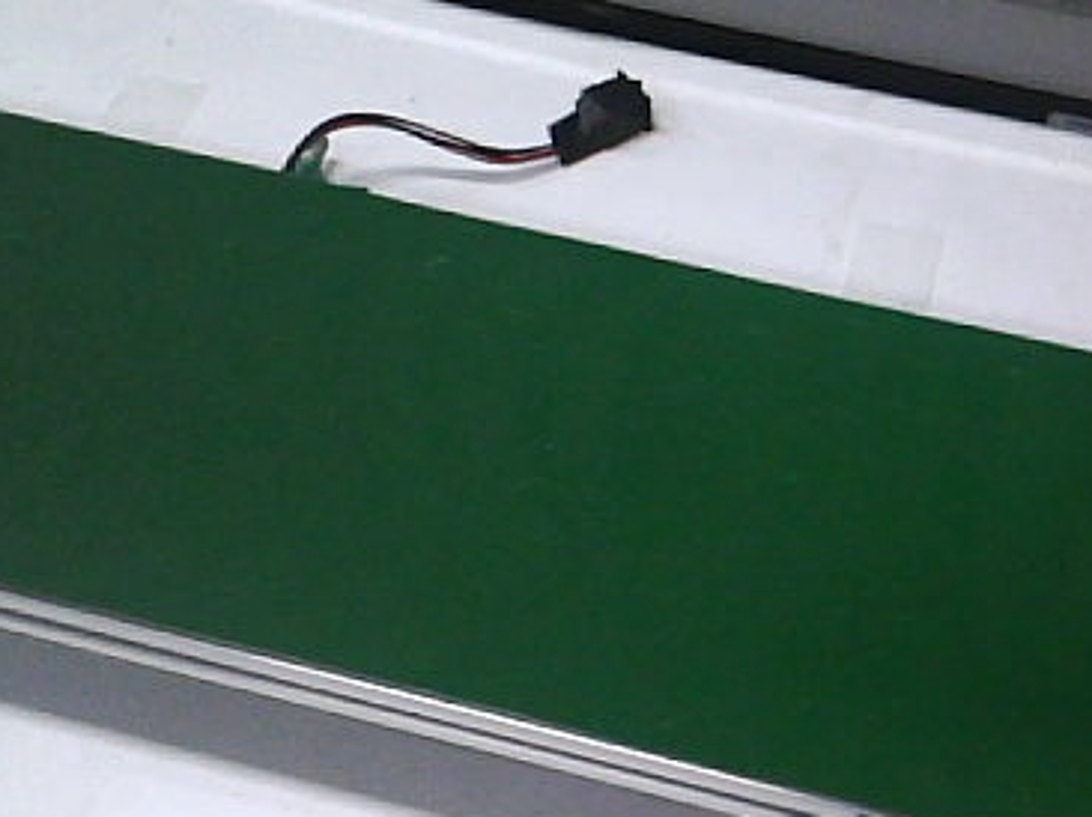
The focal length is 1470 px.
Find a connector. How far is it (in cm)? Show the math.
Location: (613, 111)
Endpoints: (552, 142), (645, 95)
Apparent size = √((645 − 552)² + (142 − 95)²) = 104 px
Actual size ≈ 3.9 cm
Depth = focal length × actual size ÷ apparent size = 1470 × 3.9 ÷ 104 = 55.1 cm
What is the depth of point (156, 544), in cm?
35.8
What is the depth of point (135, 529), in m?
0.360
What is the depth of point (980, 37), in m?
0.546
